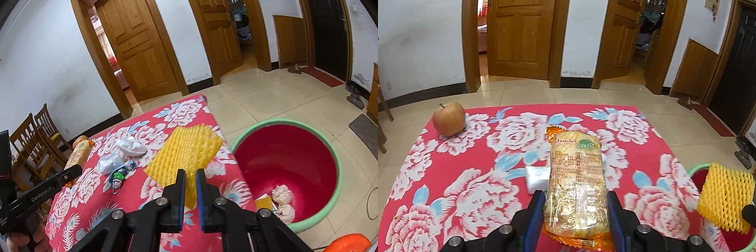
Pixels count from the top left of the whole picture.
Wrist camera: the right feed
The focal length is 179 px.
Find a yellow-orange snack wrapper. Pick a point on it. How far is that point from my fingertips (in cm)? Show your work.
Where the fingertips would meet: pixel (577, 196), depth ≈ 13.1 cm
Yellow-orange snack wrapper: pixel (575, 178), depth ≈ 12.0 cm
Ahead = object depth - fingertip depth = 12.0 - 13.1 = -1.1 cm
Right of the fingertips ≈ -0.1 cm
Down from the fingertips ≈ -1.6 cm
Total distance = √(ahead² + right² + down²) = √((-1.1)² + (-0.1)² + (-1.6)²) = 1.9 cm
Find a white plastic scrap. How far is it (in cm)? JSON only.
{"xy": [536, 178], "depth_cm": 22.2}
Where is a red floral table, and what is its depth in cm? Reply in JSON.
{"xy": [463, 189], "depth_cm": 21.6}
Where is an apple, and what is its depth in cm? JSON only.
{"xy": [449, 118], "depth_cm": 26.4}
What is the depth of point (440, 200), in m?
0.19
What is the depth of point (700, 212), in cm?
15.8
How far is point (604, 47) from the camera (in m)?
1.59
